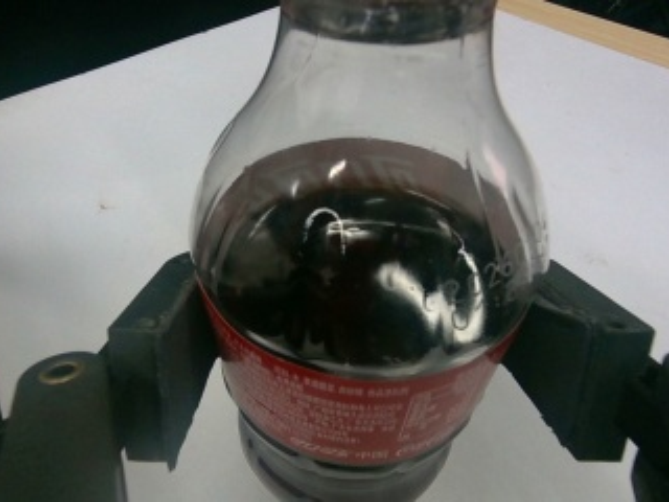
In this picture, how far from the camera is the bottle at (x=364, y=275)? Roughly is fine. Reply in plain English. The z-distance from the camera to the bottle at (x=364, y=275) is 7 cm.
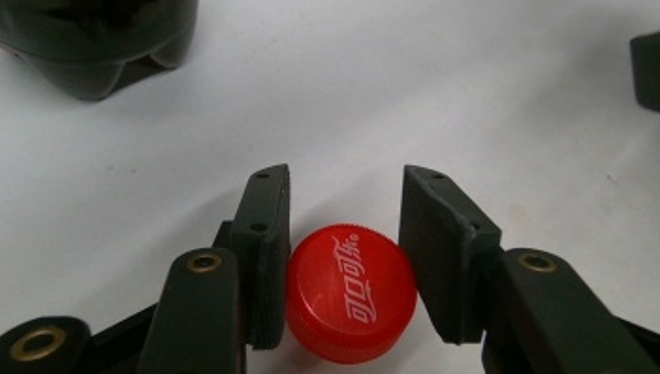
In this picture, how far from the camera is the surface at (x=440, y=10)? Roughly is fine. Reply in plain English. The z-distance from the camera to the surface at (x=440, y=10) is 17 cm.
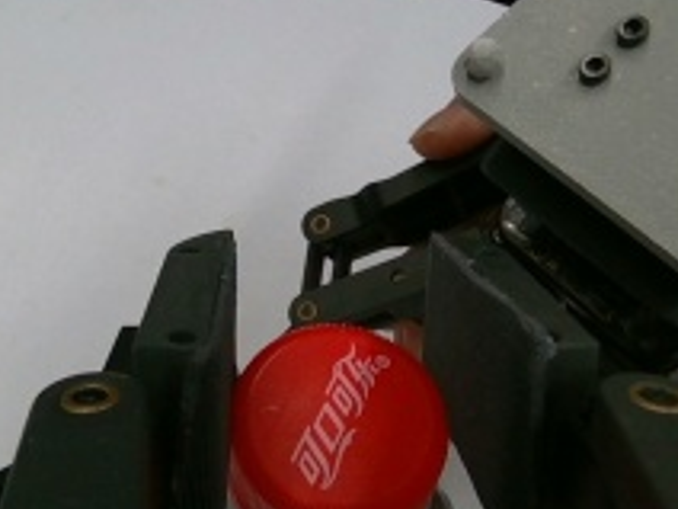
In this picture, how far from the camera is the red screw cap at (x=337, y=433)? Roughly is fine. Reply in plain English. The z-distance from the camera to the red screw cap at (x=337, y=433) is 9 cm.
